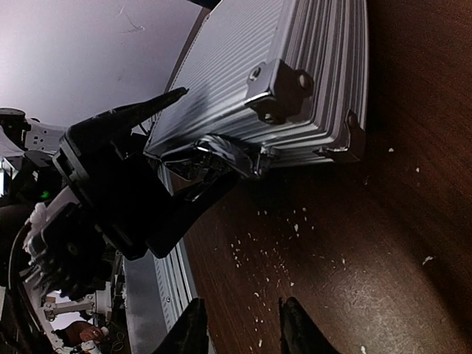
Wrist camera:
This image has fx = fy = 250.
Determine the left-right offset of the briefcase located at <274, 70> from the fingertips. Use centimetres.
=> right by 1.2cm
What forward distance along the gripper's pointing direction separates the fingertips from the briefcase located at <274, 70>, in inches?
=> about 1.7in
